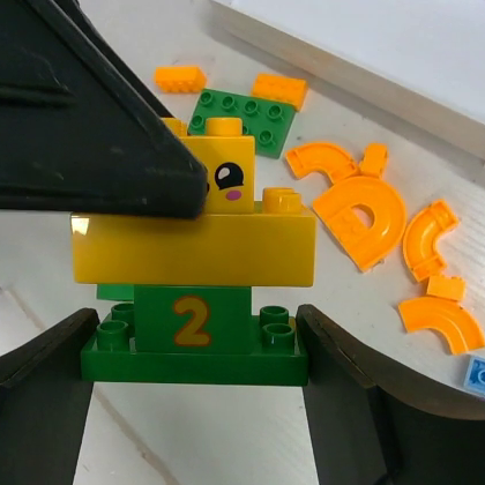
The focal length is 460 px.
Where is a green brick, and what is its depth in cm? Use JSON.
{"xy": [266, 118], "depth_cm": 27.4}
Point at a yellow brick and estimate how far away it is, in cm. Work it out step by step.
Pixel: (255, 248)
Edges: (72, 237), (314, 237)
Size in pixels = 314 - 72 = 242 px
Physical size: about 6.2 cm
Distance = focal length * physical size / size in pixels = 460 * 6.2 / 242 = 11.8 cm
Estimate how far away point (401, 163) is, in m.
0.249
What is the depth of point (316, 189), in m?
0.265
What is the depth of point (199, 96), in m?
0.292
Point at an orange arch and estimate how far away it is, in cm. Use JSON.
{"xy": [444, 316], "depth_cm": 22.3}
